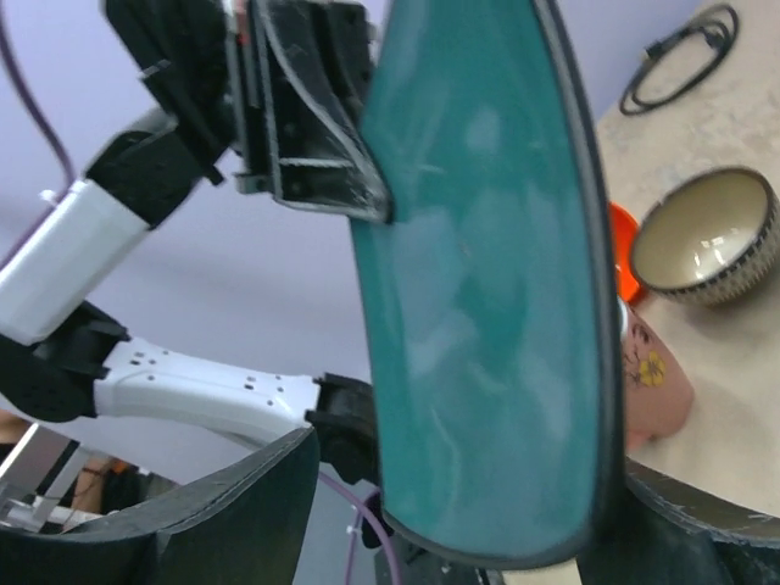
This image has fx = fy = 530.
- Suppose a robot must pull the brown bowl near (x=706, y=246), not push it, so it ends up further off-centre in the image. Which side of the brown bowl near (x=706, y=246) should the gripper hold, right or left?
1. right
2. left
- 1
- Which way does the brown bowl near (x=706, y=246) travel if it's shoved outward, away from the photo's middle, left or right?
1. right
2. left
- 1
